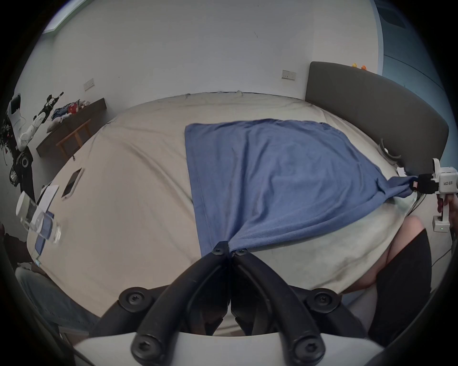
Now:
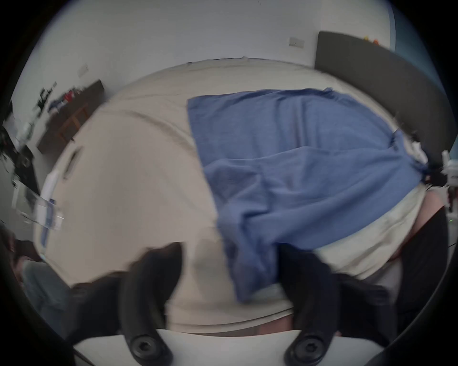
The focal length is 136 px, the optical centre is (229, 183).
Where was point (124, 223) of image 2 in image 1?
[122, 252]
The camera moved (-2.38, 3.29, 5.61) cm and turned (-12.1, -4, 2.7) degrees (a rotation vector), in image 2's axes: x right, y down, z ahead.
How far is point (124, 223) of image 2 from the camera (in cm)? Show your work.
Match in image 1: (122, 252)
Lens distortion: too large to triangulate
Estimated depth ≈ 14.0 cm
